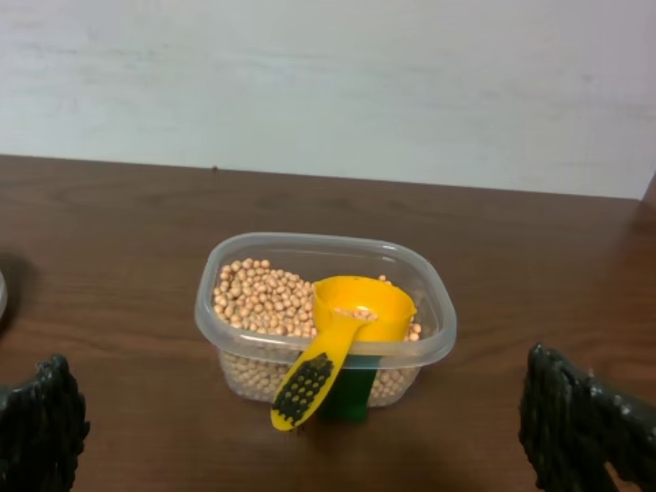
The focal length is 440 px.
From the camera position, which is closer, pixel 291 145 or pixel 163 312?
pixel 163 312

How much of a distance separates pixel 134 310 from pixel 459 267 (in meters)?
0.315

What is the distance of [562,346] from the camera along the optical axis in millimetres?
379

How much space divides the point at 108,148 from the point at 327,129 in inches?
11.45

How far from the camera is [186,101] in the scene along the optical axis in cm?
54.7

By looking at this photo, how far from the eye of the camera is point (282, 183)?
583 millimetres

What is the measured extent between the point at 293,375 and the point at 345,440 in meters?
0.093

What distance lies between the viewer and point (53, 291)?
1.136 feet

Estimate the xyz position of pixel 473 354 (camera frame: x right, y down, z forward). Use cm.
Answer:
(11.2, 8.4, 35.4)

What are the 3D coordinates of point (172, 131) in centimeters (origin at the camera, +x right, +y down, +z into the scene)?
(-20.3, -14.9, 56.3)

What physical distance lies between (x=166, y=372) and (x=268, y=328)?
8.7 centimetres

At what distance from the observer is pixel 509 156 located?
640 mm

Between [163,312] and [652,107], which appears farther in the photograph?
[652,107]

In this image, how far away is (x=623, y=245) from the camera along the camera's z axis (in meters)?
0.560

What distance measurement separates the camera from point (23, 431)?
0.075m

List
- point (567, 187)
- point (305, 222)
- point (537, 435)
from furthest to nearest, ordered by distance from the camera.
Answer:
point (567, 187)
point (305, 222)
point (537, 435)

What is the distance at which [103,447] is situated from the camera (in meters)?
0.243

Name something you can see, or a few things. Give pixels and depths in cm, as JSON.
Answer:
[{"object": "container", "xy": [227, 267], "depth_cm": 30.1}, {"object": "scoop", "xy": [339, 335], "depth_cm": 24.6}]
